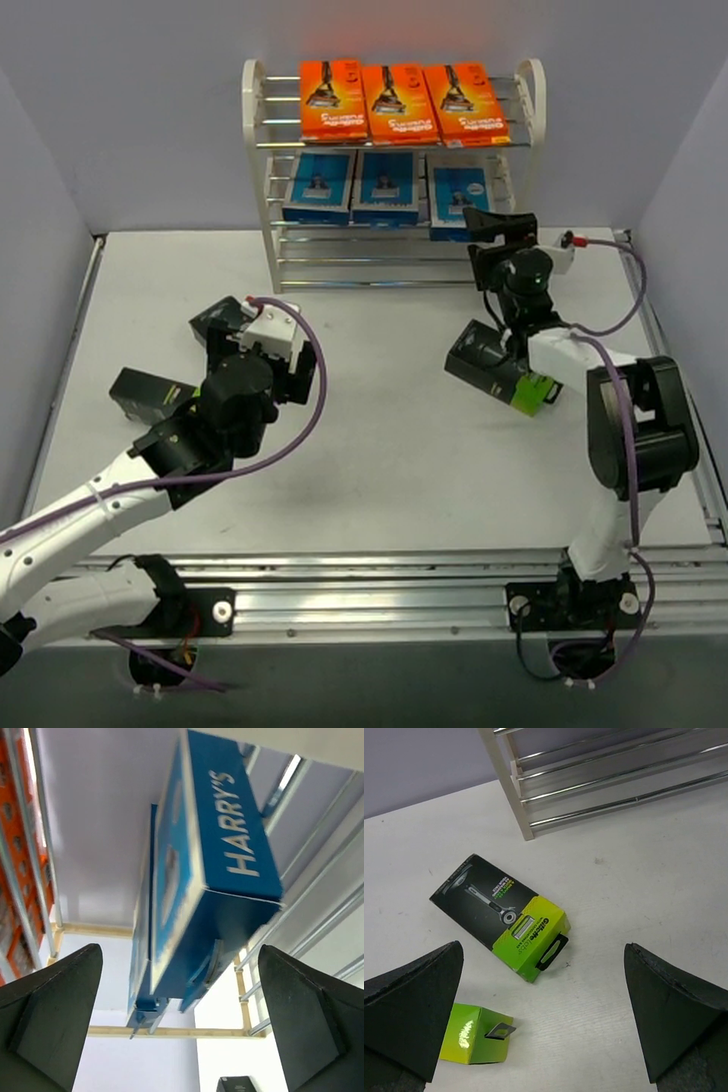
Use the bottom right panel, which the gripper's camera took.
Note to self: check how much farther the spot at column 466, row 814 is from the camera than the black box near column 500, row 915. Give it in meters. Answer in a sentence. I'd say 0.179 m.
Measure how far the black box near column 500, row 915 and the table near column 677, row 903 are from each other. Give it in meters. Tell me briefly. Just about 0.242 m.
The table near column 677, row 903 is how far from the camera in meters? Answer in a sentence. I'd estimate 0.404 m.
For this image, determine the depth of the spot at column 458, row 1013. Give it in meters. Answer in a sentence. The spot at column 458, row 1013 sits about 0.303 m away.
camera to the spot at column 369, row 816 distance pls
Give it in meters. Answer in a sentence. The camera is 0.636 m from the spot at column 369, row 816.
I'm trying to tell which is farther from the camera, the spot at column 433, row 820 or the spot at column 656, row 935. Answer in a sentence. The farther one is the spot at column 433, row 820.
